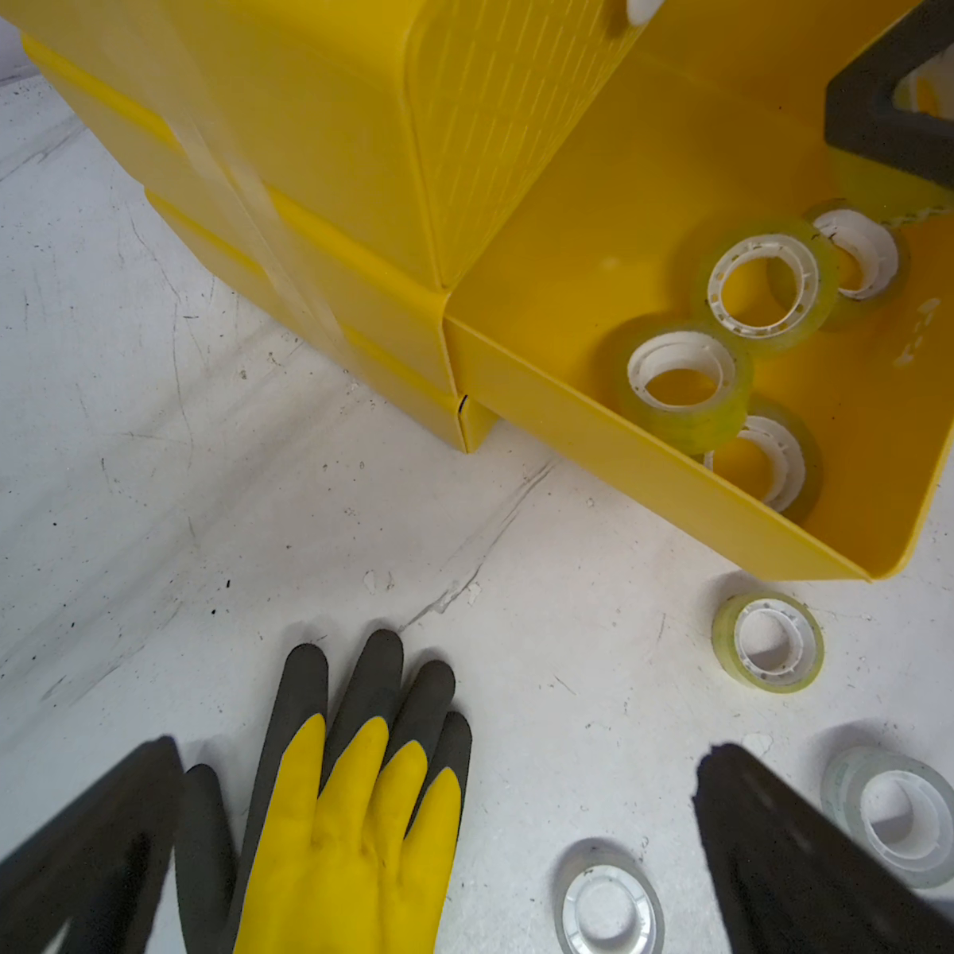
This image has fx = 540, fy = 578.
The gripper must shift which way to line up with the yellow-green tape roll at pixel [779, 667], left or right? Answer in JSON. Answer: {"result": "right"}
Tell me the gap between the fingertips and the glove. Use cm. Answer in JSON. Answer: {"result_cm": 18.7}
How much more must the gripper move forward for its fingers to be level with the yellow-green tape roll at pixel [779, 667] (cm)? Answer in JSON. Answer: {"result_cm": 12.3}
